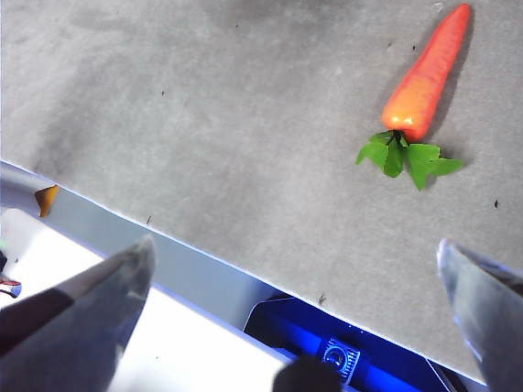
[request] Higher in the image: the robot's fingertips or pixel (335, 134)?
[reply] Pixel (335, 134).
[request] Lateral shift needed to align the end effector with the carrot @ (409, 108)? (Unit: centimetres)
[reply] 9.1 cm right.
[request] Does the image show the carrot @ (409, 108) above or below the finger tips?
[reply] Above.
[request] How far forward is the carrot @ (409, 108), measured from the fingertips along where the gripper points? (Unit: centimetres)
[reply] 22.2 cm.
